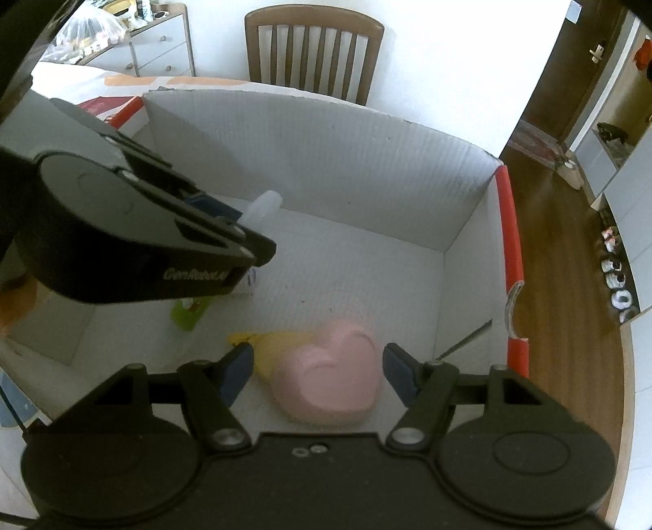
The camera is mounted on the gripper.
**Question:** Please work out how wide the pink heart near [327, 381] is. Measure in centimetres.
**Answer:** around 6.6 centimetres

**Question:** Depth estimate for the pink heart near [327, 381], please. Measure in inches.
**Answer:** around 6.4 inches

